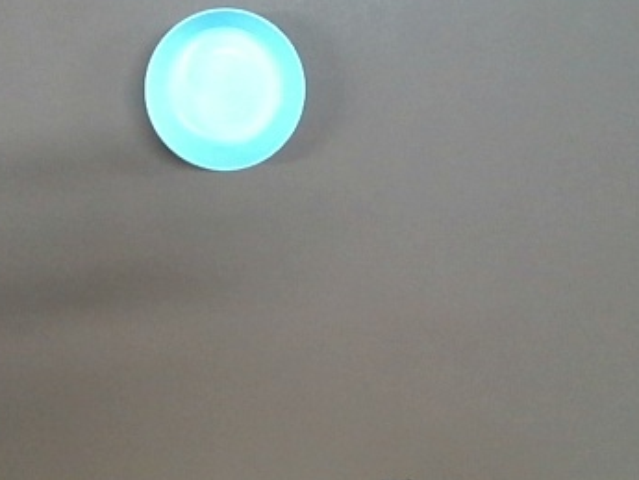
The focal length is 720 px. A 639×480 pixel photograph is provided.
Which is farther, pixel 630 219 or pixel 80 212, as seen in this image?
pixel 630 219

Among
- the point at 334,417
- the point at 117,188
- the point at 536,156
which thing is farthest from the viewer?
the point at 334,417

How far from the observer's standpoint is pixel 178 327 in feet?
2.061

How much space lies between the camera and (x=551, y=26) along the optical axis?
0.599 metres

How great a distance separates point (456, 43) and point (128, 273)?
332mm

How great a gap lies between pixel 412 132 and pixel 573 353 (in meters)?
0.254

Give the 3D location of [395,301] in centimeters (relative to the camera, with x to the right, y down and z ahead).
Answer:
(6.4, 5.4, 64.7)

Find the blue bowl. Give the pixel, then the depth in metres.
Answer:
(226, 89), 0.571 metres

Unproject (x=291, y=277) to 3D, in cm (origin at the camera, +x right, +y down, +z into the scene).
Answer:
(-2.6, 3.2, 62.9)

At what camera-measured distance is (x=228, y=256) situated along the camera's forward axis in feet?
2.025

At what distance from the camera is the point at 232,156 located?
0.571 m

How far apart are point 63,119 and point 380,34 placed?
26.6 cm

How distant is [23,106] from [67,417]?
0.286 metres

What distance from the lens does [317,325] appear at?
645 millimetres

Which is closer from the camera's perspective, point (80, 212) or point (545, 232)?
point (80, 212)

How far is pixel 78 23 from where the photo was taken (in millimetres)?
548

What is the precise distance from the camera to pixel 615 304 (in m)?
0.675

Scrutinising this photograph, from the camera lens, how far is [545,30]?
600 millimetres
